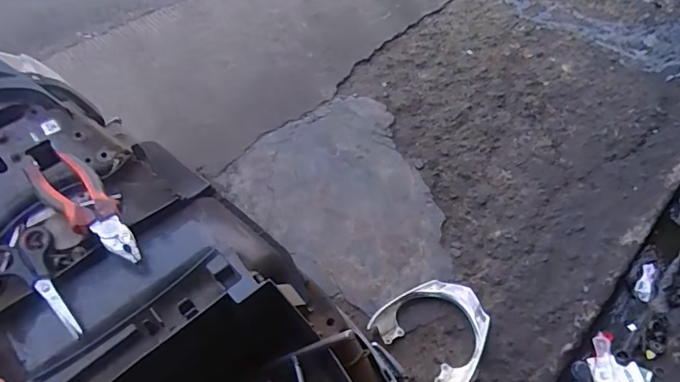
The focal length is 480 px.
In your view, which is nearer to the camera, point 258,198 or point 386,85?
point 258,198

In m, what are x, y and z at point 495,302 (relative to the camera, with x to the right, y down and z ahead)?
(0.396, 0.285, 1.202)

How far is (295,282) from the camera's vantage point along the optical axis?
58.1 cm

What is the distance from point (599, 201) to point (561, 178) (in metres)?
0.125

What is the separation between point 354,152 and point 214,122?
573 mm

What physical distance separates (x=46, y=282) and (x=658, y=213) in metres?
1.437

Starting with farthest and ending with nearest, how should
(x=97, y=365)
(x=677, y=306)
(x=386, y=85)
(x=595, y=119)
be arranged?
(x=386, y=85), (x=595, y=119), (x=677, y=306), (x=97, y=365)

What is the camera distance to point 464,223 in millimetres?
1360

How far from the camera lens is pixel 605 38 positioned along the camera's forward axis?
1.780 m

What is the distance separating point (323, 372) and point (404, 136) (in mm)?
1096

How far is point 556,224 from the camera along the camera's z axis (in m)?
1.324

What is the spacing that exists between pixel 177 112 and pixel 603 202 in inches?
57.61

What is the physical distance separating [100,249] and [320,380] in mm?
294

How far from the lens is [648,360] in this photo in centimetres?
110.6

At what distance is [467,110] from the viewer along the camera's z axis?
5.366 feet

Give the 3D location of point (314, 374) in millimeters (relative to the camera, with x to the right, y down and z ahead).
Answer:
(-31, 225, 588)

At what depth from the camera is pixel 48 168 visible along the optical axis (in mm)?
578

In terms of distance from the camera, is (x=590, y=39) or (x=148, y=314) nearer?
(x=148, y=314)

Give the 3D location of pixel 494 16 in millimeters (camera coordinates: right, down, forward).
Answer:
(629, -707, 1934)

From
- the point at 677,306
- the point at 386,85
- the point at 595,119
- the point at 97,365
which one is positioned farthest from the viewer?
the point at 386,85

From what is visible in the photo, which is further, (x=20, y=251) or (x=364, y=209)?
(x=364, y=209)

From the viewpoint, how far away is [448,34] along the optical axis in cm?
186.8

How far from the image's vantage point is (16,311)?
18.96 inches
